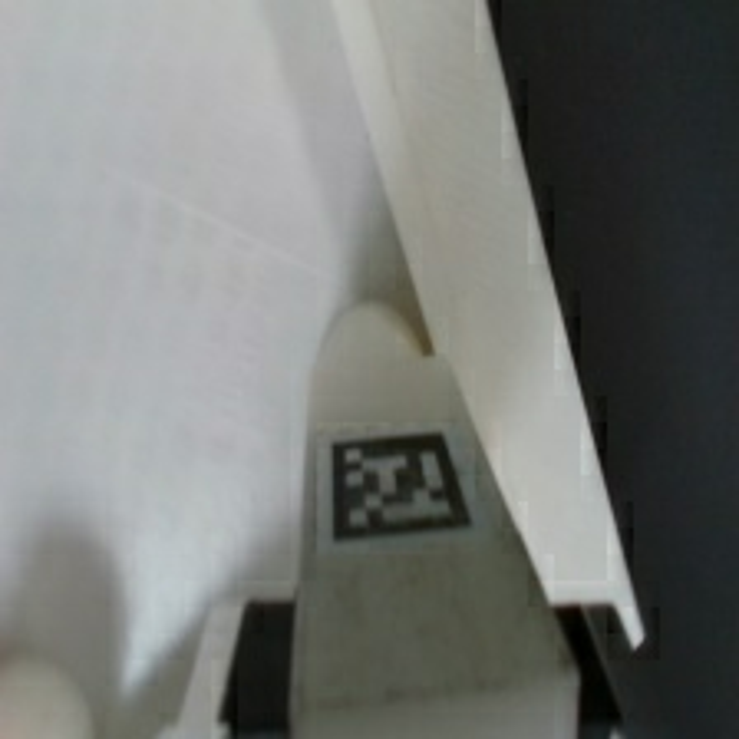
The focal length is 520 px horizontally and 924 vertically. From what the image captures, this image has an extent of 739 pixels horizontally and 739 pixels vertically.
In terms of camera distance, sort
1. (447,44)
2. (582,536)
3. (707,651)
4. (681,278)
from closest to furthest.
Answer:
(447,44)
(582,536)
(681,278)
(707,651)

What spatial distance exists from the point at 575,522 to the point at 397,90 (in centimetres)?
7.2

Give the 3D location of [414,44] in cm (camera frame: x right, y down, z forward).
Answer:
(0.8, -3.7, 10.7)

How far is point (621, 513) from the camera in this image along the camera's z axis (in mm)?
160

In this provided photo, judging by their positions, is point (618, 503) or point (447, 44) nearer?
point (447, 44)

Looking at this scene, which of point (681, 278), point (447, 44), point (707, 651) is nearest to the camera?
point (447, 44)

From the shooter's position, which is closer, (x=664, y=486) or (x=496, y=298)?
(x=496, y=298)

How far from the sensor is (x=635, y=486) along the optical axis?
0.520ft

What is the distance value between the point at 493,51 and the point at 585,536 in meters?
0.069

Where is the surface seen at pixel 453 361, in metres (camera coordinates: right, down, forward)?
(0.018, 0.000, 0.118)

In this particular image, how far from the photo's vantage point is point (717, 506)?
0.162m

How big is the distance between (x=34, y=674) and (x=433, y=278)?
136 mm

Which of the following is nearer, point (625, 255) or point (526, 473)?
point (526, 473)

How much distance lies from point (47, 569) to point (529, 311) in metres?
0.139

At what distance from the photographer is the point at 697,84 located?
0.459ft

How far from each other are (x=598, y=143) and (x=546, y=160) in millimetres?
14

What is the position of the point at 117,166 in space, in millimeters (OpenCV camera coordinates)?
(-66, -28, 133)

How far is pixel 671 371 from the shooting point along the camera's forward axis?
6.03 inches

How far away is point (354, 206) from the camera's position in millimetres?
138

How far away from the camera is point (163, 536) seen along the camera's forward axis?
0.151m

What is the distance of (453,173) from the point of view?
111 mm

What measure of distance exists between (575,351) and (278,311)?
0.277ft

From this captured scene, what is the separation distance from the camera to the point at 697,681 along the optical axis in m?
0.172
